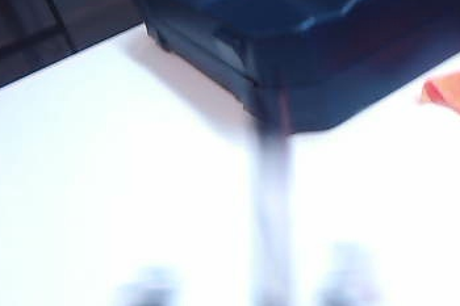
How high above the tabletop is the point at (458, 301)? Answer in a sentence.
Relative to the tabletop, the height of the point at (458, 301) is 0.0 cm.
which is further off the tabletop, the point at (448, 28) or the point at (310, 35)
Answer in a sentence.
The one that's higher is the point at (310, 35).
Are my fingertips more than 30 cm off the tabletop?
No
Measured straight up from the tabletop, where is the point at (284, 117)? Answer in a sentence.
The point at (284, 117) is 1.6 cm above the tabletop.
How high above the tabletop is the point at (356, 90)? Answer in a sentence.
Relative to the tabletop, the height of the point at (356, 90) is 2.0 cm.
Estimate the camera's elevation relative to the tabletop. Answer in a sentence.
The lens's height over the tabletop is 25.0 cm.
